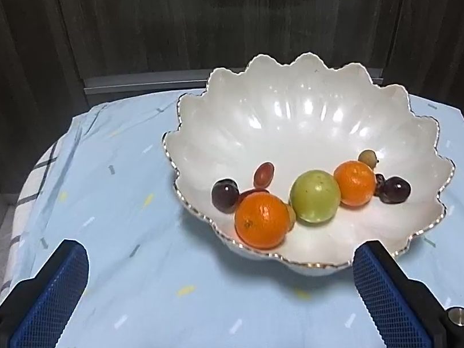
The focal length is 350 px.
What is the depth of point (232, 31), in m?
0.577
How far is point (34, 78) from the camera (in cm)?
62.1
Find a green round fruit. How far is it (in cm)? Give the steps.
Pixel: (314, 196)
Opposite edges: (315, 170), (315, 225)
Size in pixels = 225 − 170 = 55 px
True size ≈ 5.1 cm
Depth = focal length × true size / size in pixels = 350 × 5.1 / 55 = 32.5 cm
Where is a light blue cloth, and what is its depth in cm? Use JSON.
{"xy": [214, 331], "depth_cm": 25.9}
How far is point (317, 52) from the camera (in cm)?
60.3
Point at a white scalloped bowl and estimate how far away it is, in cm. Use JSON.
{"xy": [305, 108], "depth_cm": 42.7}
